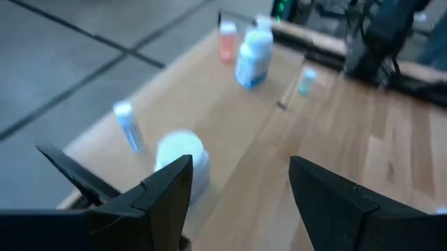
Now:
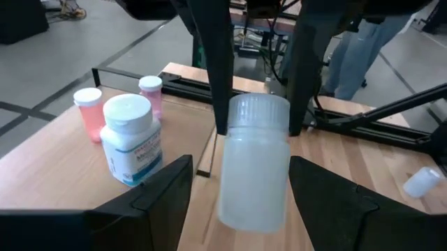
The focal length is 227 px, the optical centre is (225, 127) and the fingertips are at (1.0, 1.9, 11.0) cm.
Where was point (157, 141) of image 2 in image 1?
[268, 62]
